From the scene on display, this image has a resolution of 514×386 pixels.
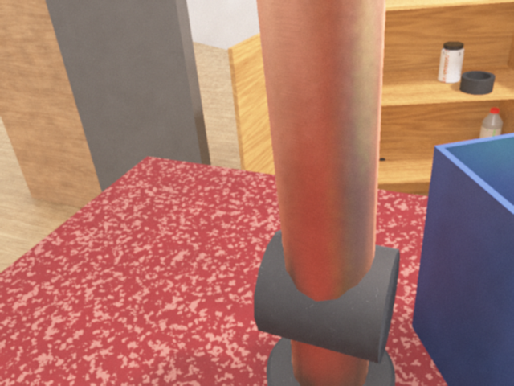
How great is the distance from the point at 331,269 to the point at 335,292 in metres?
0.023

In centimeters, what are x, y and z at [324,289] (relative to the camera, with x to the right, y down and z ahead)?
(4.9, 7.1, 35.0)

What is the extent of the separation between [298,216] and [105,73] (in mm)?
1517

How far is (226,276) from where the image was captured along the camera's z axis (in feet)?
2.035

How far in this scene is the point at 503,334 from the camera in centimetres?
35.4

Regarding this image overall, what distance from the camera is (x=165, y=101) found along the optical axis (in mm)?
1623

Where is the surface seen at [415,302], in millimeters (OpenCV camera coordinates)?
(167, 115, 505)

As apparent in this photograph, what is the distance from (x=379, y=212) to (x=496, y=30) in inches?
53.58

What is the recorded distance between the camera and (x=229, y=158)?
2638mm

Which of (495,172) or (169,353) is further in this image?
(169,353)

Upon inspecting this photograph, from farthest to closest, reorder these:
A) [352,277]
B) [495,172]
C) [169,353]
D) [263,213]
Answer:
[263,213]
[169,353]
[495,172]
[352,277]

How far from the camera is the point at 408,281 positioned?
0.585 meters

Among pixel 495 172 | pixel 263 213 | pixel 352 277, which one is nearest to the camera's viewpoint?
pixel 352 277

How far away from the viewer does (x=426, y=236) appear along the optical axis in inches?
17.89

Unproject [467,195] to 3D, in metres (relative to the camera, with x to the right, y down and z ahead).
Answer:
(0.163, 0.002, 0.373)

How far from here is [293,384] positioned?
435mm

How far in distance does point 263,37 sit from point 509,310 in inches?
10.12

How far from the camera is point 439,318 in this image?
0.455 m

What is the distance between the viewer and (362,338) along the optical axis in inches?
13.74

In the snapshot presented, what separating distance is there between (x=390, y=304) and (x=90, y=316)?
0.368 meters

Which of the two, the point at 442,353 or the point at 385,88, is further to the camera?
the point at 385,88

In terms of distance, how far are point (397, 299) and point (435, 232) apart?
0.155 metres
